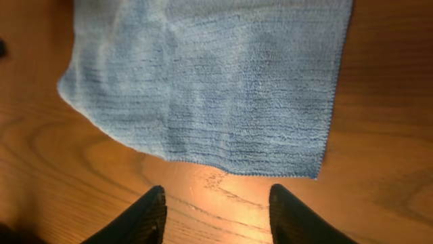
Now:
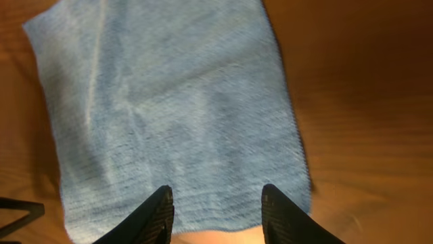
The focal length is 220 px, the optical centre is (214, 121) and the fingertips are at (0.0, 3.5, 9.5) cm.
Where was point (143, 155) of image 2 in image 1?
[166, 76]
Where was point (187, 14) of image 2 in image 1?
out of view
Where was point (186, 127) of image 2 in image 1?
[220, 60]
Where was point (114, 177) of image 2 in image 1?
[128, 89]
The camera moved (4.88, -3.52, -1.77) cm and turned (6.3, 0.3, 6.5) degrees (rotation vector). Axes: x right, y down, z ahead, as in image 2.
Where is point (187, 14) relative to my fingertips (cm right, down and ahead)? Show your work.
Same point in image 1: out of view, so can't triangulate
Depth by eye ≈ 20.7 cm
Right of the camera = (x − centre x) × depth / focal length = (187 − 214) × 20.7 / 220 = -2.5 cm
Down from the camera = (y − centre y) × depth / focal length = (14 − 121) × 20.7 / 220 = -10.1 cm
From the fingertips = (right, down, depth) − fingertips = (-2.5, -10.1, 20.7) − (0.0, 3.5, 9.5) = (-2.5, -13.6, 11.2) cm
If I closed now, would that point be between the fingertips? no
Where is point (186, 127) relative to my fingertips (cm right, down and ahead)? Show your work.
Same point in image 1: (220, 60)
Lens distortion: small
Corrected for the turn = (220, 60) rotated by (-6.3, -0.3, -6.5) degrees = (213, 85)
Parallax in y = 85 − 127 = -42 px
Pixels from centre = 85 − 121 = -36 px
Depth = (focal length × move down − pixels from centre × move ahead) / parallax = (220 × (-3.52) − (-36) × (-1.77)) / (-42) = (-774.4 − 63.72) / (-42) = -838.12 / (-42) = 20.0 cm
Right of the camera = (x − centre x) × depth / focal length = (186 − 214) × 20.0 / 220 = -2.5 cm
Down from the camera = (y − centre y) × depth / focal length = (127 − 121) × 20.0 / 220 = 0.5 cm
From the fingertips = (right, down, depth) − fingertips = (-2.5, 0.5, 20.0) − (0.0, 3.5, 9.5) = (-2.5, -3.0, 10.5) cm
If I closed now, would that point be between the fingertips? no
